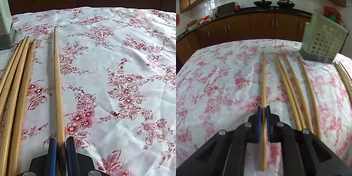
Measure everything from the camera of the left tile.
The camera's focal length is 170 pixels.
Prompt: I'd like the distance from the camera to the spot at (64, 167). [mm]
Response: ~111 mm

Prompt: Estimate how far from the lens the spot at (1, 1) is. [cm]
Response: ~18 cm

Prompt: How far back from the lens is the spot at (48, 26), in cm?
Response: ~27 cm

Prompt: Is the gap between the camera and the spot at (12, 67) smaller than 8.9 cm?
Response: no

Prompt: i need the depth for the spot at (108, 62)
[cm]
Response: ~20 cm

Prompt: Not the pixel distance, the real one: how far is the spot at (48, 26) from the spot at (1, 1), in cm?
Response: ~10 cm

